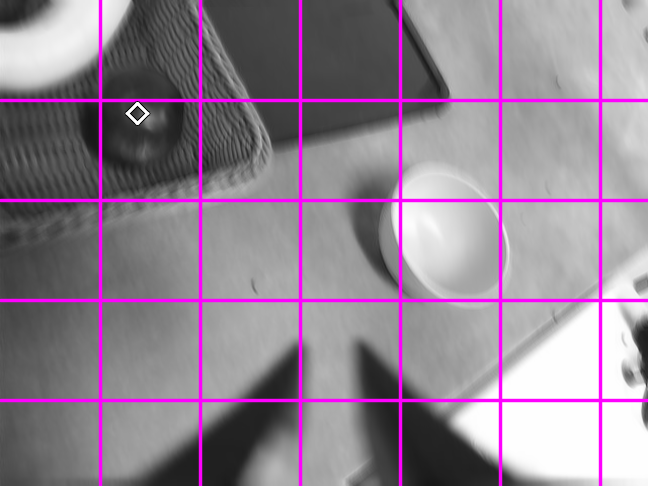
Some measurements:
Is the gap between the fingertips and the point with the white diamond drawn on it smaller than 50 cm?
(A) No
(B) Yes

B

